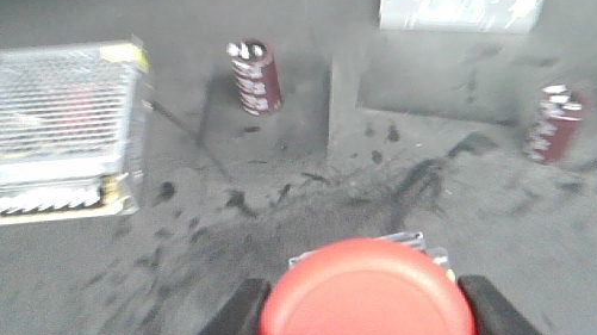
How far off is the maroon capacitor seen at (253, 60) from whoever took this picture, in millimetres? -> Roughly 413 millimetres.
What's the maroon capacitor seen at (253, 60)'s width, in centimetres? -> Roughly 2.9 centimetres.
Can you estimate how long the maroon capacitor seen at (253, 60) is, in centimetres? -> Roughly 5.7 centimetres.
